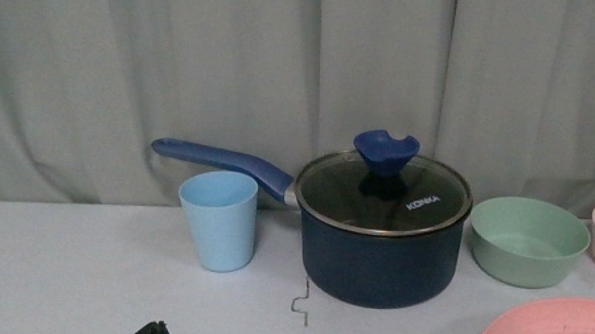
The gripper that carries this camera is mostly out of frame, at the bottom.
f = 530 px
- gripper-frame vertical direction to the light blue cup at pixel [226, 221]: Down.
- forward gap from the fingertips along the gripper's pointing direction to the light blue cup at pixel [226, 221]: 35.6 cm.
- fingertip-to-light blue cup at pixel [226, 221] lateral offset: Left by 10.4 cm.
